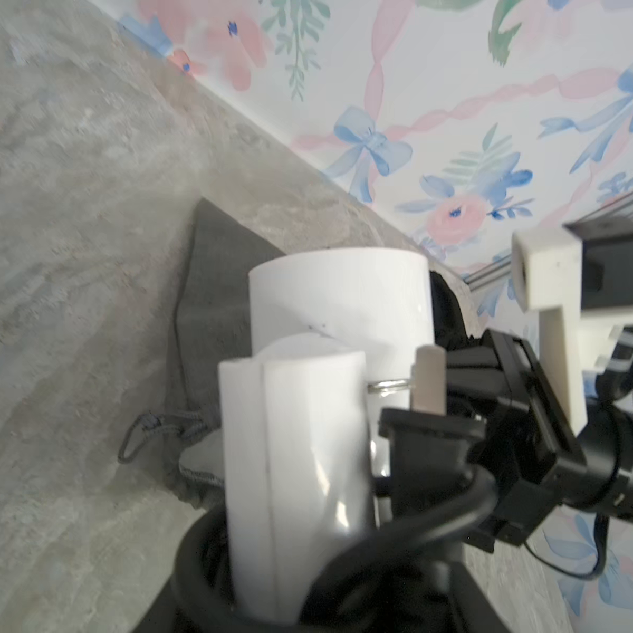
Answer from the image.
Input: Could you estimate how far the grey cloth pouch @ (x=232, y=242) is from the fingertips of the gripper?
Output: It's 11.9 inches.
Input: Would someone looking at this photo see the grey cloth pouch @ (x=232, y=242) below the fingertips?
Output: No.
